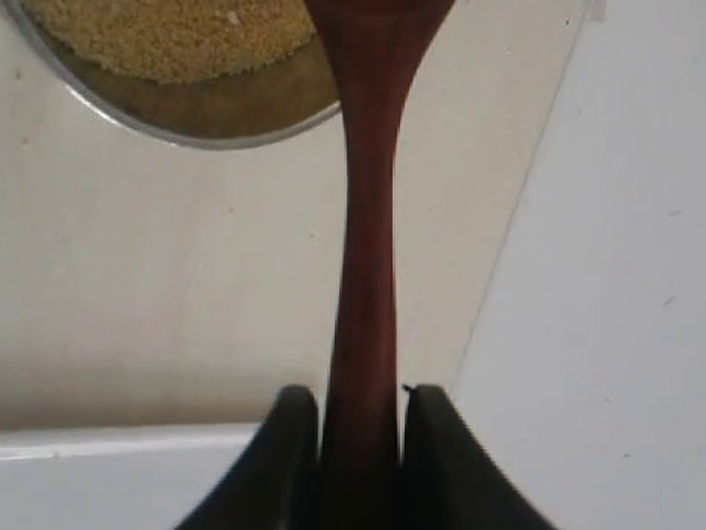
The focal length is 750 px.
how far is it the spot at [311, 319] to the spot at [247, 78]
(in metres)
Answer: It comes to 0.18 metres.
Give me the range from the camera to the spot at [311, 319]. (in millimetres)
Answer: Somewhere near 382 millimetres.
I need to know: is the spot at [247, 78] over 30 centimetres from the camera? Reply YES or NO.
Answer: NO
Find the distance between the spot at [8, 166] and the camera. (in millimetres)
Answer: Looks like 229 millimetres.
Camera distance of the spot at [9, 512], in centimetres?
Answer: Close to 31 centimetres.
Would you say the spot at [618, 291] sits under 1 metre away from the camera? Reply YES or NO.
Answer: YES
